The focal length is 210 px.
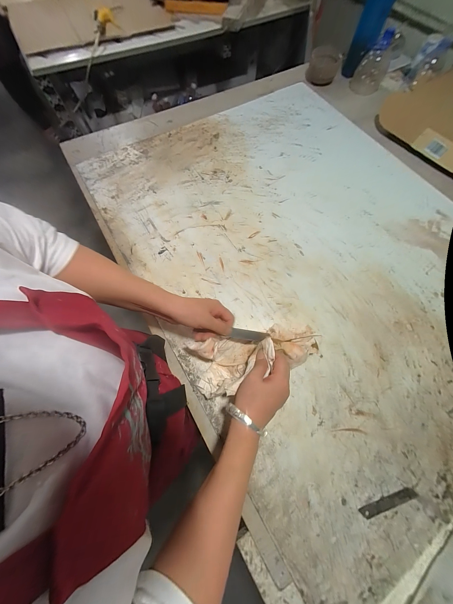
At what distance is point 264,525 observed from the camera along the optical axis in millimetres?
318

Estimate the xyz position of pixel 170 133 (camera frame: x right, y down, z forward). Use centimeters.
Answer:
(-17.3, -52.3, 63.7)

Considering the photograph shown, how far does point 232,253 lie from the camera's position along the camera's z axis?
0.490 meters

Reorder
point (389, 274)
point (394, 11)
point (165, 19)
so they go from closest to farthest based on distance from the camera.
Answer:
point (389, 274) < point (394, 11) < point (165, 19)

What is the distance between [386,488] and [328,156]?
0.806 m

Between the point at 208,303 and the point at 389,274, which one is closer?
the point at 208,303

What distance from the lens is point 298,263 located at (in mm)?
486

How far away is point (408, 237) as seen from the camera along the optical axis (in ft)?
1.710

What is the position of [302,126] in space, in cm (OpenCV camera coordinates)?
(24.9, -57.8, 67.6)

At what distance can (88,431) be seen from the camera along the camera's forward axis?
6.11 inches

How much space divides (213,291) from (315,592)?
0.492 m

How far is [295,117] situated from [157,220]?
601 millimetres

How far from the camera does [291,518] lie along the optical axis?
319mm

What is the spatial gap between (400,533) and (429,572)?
0.072 meters

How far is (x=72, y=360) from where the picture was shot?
159mm

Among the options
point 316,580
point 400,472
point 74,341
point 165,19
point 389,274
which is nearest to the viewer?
point 74,341

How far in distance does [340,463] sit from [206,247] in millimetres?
493

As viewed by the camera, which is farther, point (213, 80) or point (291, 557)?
point (213, 80)

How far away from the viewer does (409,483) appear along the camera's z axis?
34.2cm

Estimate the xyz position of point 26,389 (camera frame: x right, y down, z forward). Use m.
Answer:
(-0.129, 0.056, 0.132)

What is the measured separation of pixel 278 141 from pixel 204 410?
2.559 ft

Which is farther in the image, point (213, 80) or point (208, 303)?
point (213, 80)

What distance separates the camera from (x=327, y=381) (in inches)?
15.52
